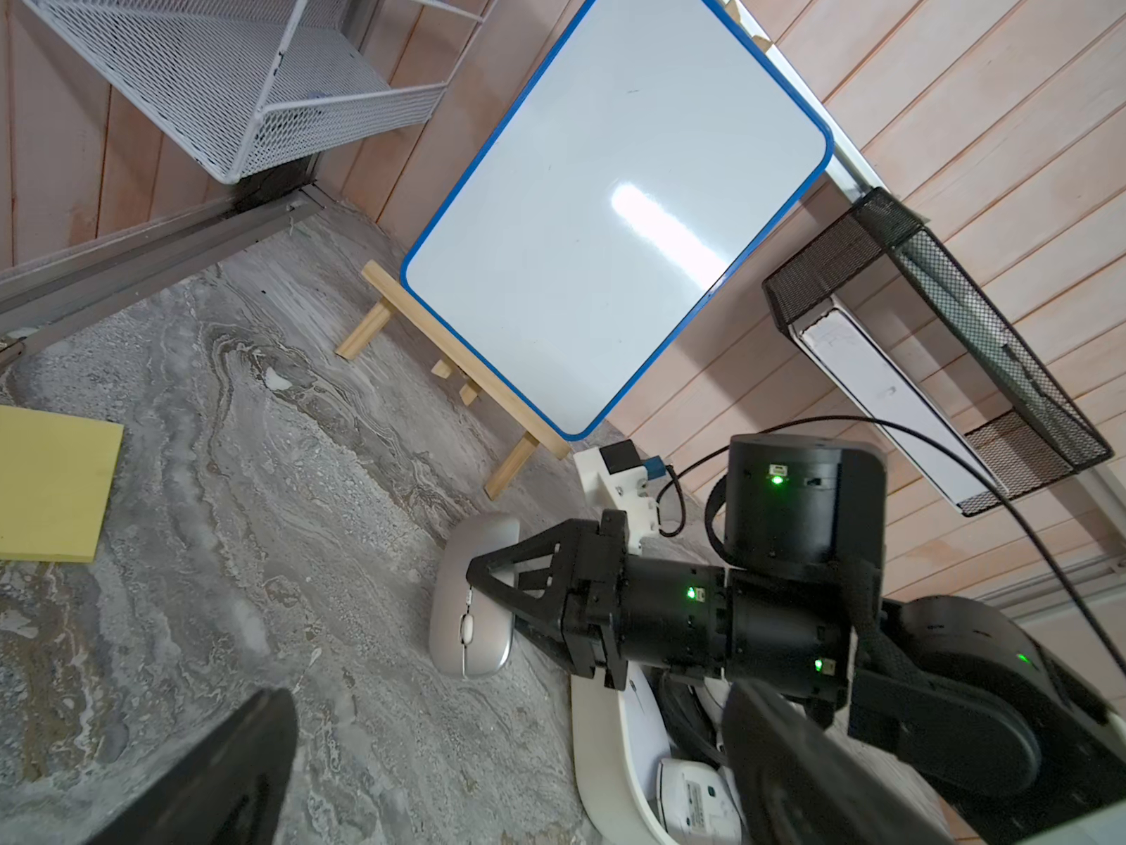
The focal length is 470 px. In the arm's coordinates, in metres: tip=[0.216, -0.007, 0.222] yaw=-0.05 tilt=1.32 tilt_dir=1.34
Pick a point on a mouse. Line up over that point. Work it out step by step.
Mouse: at (468, 620)
Where the gripper would land: (240, 839)
Gap right in the picture: about 0.083 m
Gap up in the picture: about 0.100 m
Picture right, in the arm's axes = (cos(yaw), sin(yaw)) = (cos(-0.05), sin(-0.05)) = (0.999, -0.050)
Picture up, in the arm's axes = (-sin(yaw), cos(yaw)) = (0.050, 0.999)
Move = gap right * picture right + gap up * picture up = 0.083 * (0.999, -0.050) + 0.100 * (0.050, 0.999) = (0.088, 0.096) m
Target = tip + move = (0.216, -0.007) + (0.088, 0.096) = (0.304, 0.089) m
Distance to move = sqrt(0.088^2 + 0.096^2) = 0.130 m
Already lined up (within 0.02 m)? 0.130 >= 0.02, so no
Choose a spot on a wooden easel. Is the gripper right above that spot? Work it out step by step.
Wooden easel: at (397, 303)
Where the gripper would land: (240, 839)
Gap right in the picture: about -0.018 m, ignoring height (the point only appears right of the landing spot because of the viewpoint)
Gap up in the picture: about 0.308 m
Picture right, in the arm's axes = (cos(yaw), sin(yaw)) = (cos(-0.05), sin(-0.05)) = (0.999, -0.050)
Picture up, in the arm's axes = (-sin(yaw), cos(yaw)) = (0.050, 0.999)
Move = gap right * picture right + gap up * picture up = -0.018 * (0.999, -0.050) + 0.308 * (0.050, 0.999) = (-0.003, 0.309) m
Target = tip + move = (0.216, -0.007) + (-0.003, 0.309) = (0.213, 0.302) m
Distance to move = sqrt((-0.003)^2 + 0.309^2) = 0.309 m
Lined up (within 0.02 m)? 0.309 >= 0.02, so no
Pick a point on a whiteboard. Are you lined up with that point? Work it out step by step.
Whiteboard: at (656, 148)
Where the gripper would land: (240, 839)
Gap right in the picture: about 0.092 m
Gap up in the picture: about 0.361 m
Picture right, in the arm's axes = (cos(yaw), sin(yaw)) = (cos(-0.05), sin(-0.05)) = (0.999, -0.050)
Picture up, in the arm's axes = (-sin(yaw), cos(yaw)) = (0.050, 0.999)
Move = gap right * picture right + gap up * picture up = 0.092 * (0.999, -0.050) + 0.361 * (0.050, 0.999) = (0.110, 0.356) m
Target = tip + move = (0.216, -0.007) + (0.110, 0.356) = (0.326, 0.349) m
Distance to move = sqrt(0.110^2 + 0.356^2) = 0.373 m
Lined up (within 0.02 m)? 0.373 >= 0.02, so no
